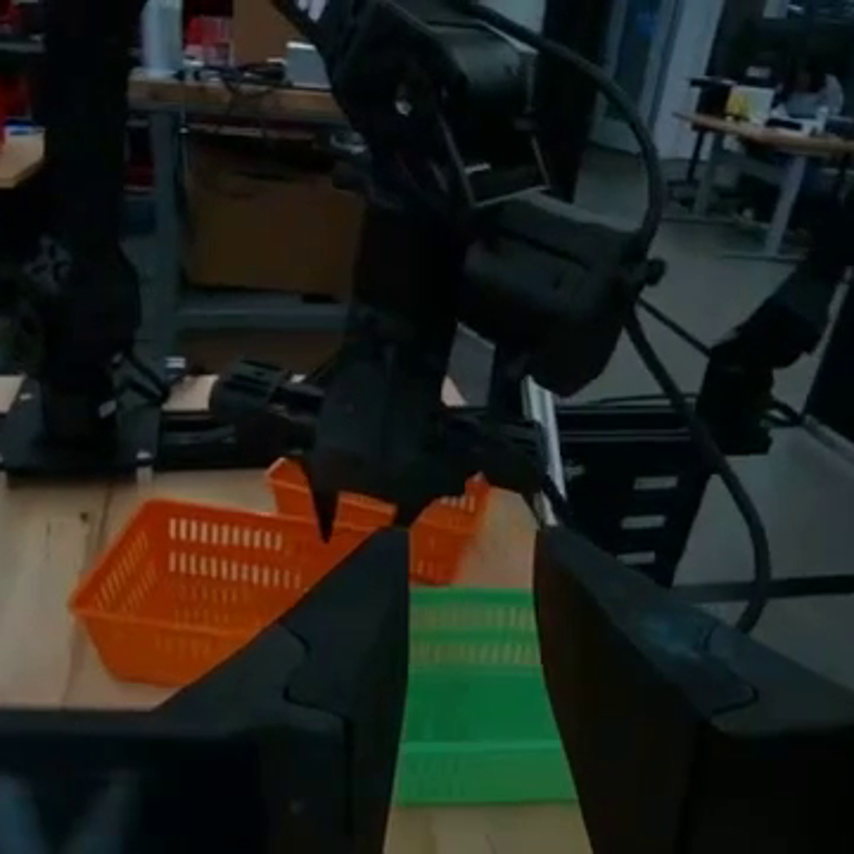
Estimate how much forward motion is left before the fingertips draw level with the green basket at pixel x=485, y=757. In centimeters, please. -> 20.1
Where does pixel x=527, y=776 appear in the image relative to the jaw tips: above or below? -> below
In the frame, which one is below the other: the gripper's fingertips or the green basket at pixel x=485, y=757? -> the green basket at pixel x=485, y=757
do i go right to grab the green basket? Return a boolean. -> true
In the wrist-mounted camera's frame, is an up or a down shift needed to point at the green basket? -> down
